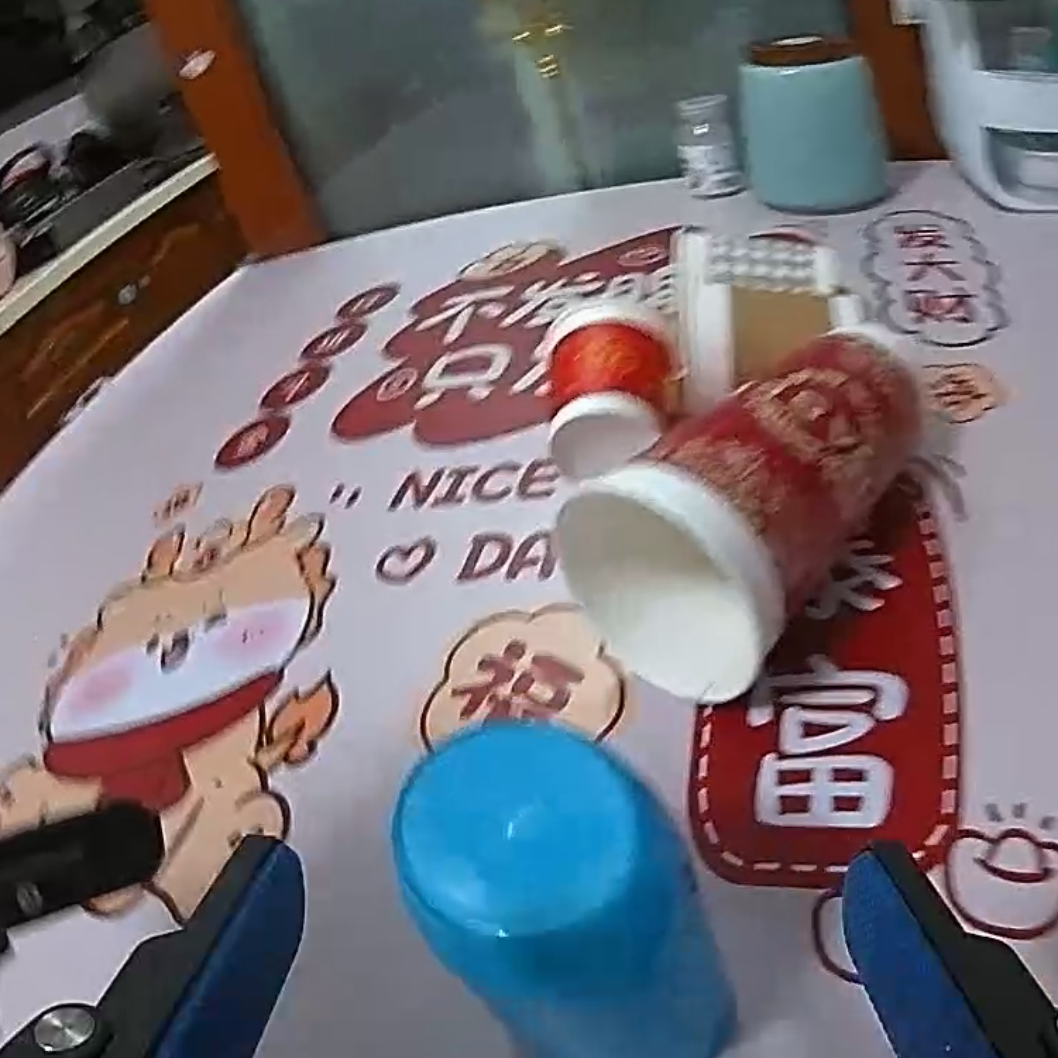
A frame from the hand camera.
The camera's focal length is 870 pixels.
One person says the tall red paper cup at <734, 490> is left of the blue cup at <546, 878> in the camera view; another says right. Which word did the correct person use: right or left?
right
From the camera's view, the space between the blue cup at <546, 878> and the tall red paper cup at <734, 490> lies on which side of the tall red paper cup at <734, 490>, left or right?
left
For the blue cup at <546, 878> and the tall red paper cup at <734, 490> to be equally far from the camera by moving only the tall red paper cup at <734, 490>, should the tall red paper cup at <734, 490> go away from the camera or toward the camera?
toward the camera
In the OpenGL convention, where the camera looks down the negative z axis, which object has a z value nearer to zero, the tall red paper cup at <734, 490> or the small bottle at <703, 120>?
the tall red paper cup
